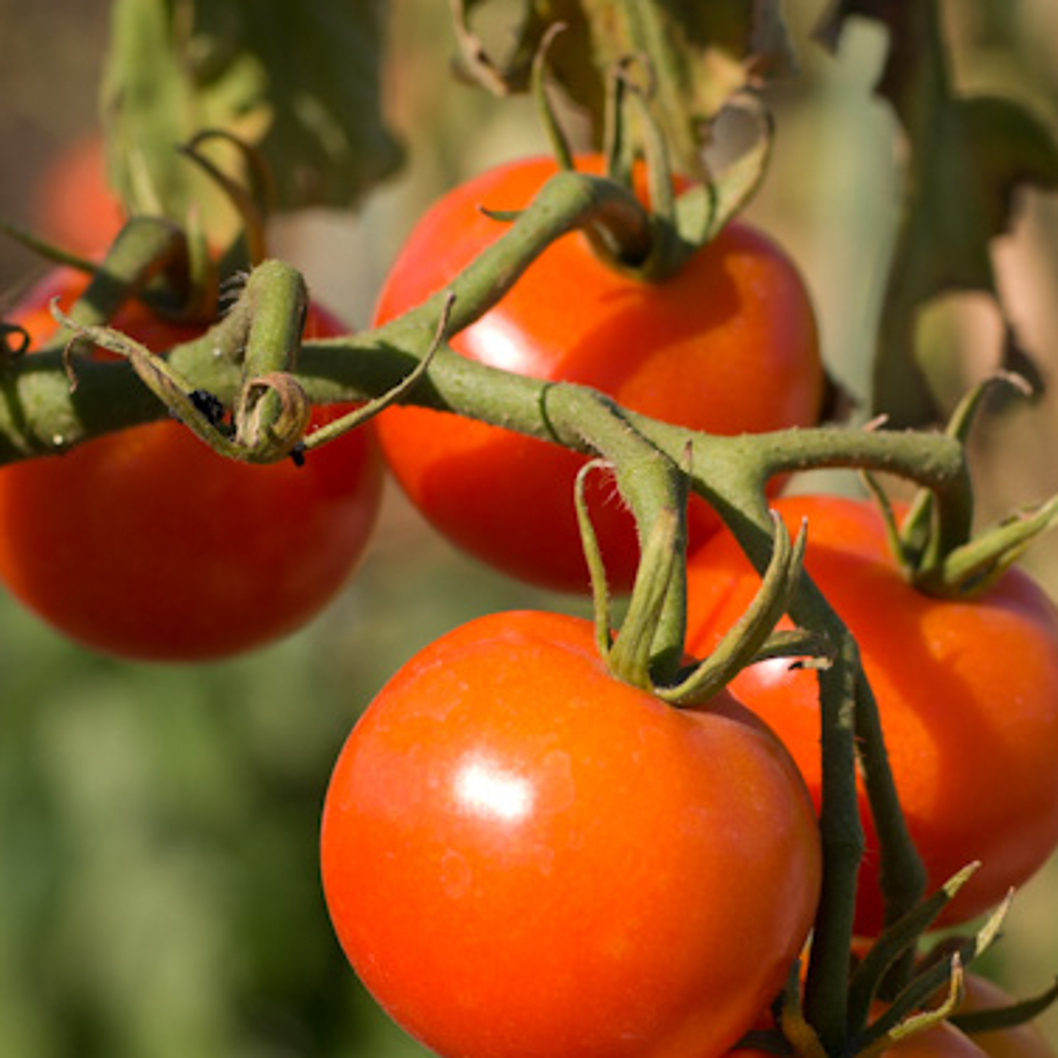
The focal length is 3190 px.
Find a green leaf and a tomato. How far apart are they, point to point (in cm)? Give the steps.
Green leaf: at (938, 173), depth ≈ 39.7 cm
Tomato: at (564, 865), depth ≈ 29.9 cm
Offset across the image ≈ 9.1 cm
Depth offset = 39.7 - 29.9 = 9.8 cm
Straight-line distance = sqrt(offset across the image^2 + depth offset^2) = sqrt(9.1^2 + 9.8^2) = 13.4 cm
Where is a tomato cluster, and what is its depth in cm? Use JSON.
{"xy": [651, 823], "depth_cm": 29.7}
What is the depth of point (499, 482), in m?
0.345
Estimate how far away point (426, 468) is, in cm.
34.9
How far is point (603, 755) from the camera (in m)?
0.298
